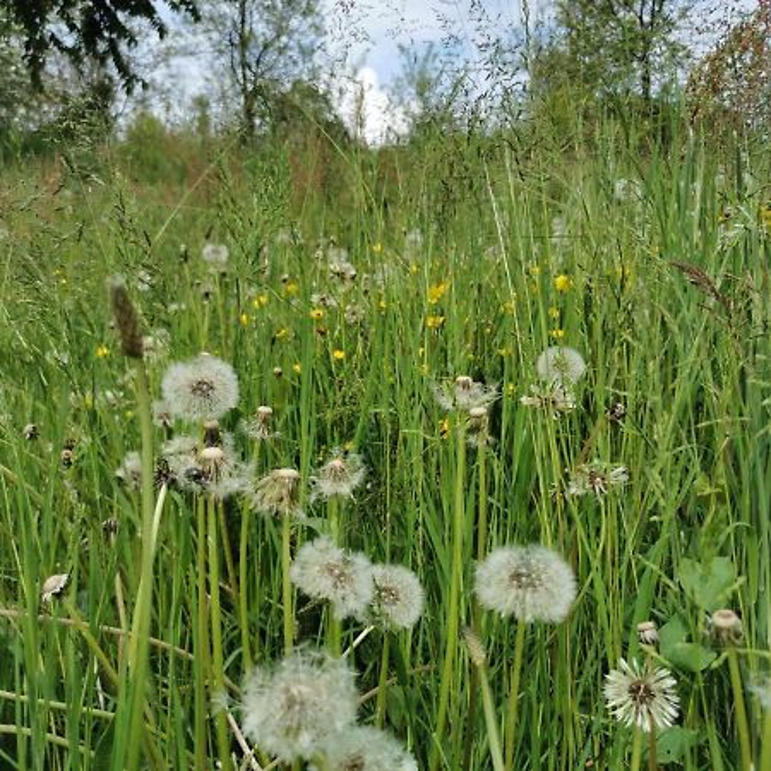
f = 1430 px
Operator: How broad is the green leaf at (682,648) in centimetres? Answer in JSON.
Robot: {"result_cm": 1.9}
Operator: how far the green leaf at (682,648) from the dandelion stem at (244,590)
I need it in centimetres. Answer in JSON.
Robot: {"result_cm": 23.2}
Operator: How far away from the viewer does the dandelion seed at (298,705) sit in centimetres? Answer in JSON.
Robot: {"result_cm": 57.5}
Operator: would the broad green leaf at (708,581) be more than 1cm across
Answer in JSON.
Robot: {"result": true}
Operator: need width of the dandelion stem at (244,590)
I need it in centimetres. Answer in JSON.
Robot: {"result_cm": 0.5}
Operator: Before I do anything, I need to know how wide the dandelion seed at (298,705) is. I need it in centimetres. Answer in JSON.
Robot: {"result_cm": 4.9}
